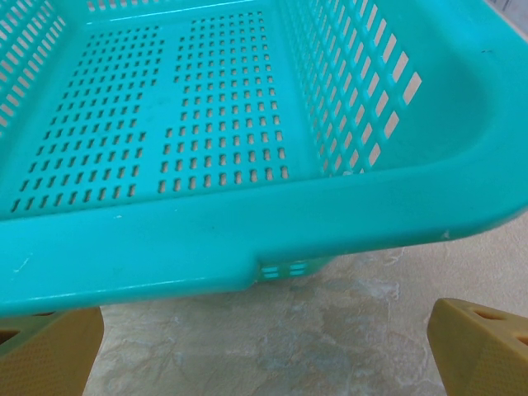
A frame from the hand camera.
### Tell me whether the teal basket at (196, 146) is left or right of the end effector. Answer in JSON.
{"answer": "left"}

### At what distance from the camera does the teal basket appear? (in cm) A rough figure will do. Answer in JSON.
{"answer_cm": 21}

